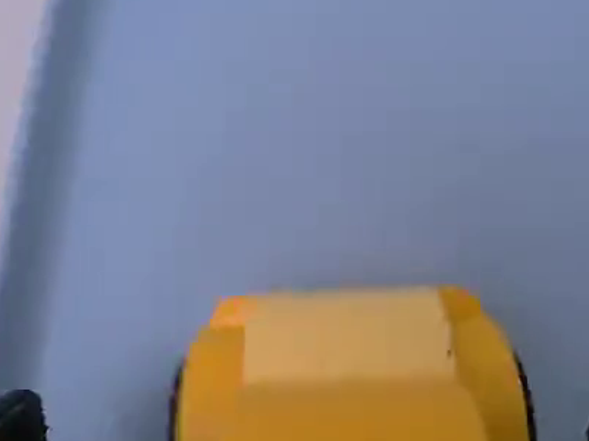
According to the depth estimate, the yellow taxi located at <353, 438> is 2.9 inches from the camera.
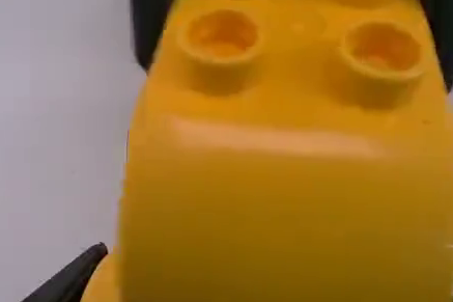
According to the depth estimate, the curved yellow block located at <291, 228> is 1.5 inches from the camera.
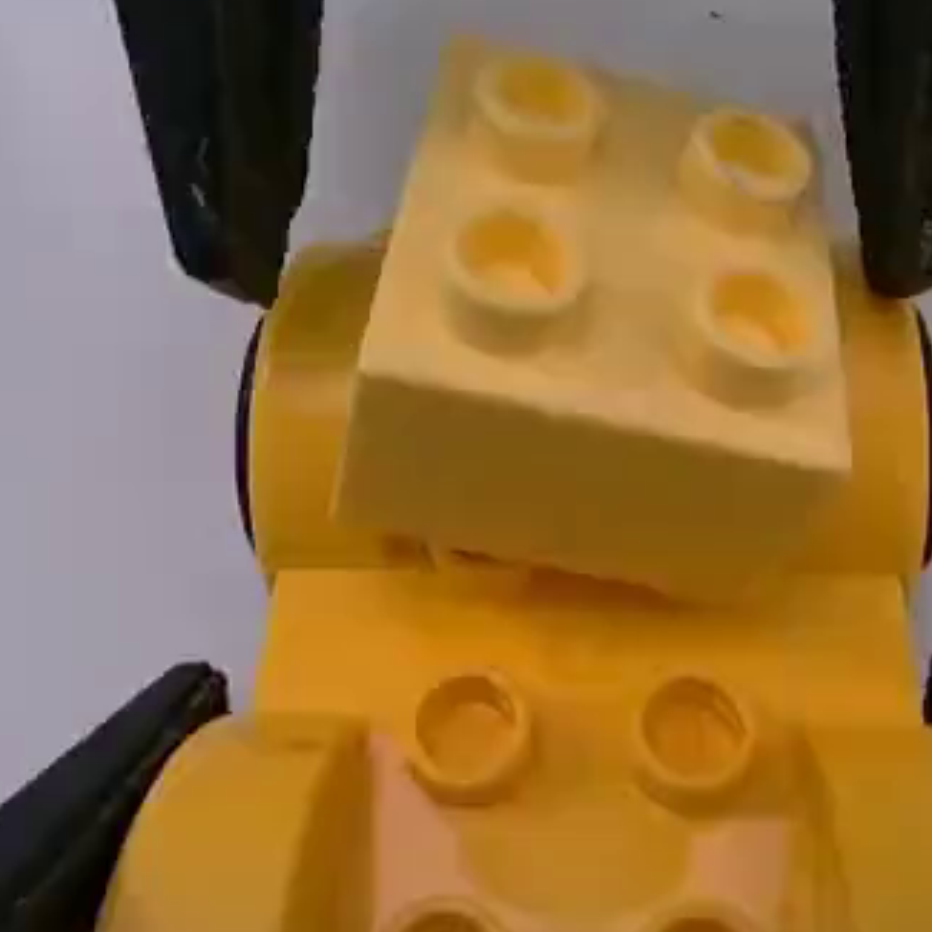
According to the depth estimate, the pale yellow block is 3.1 inches from the camera.
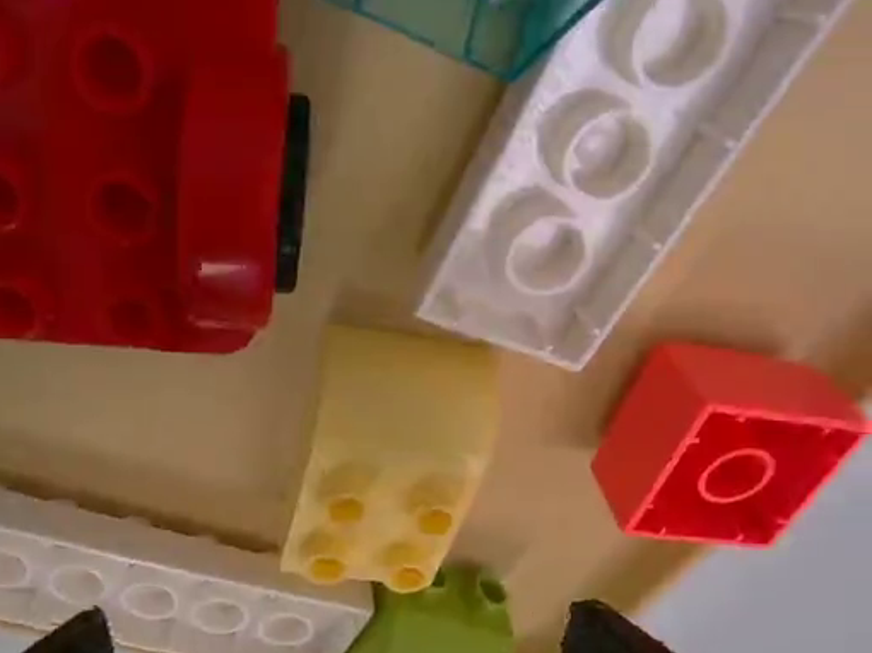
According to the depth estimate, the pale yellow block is 4.5 inches from the camera.
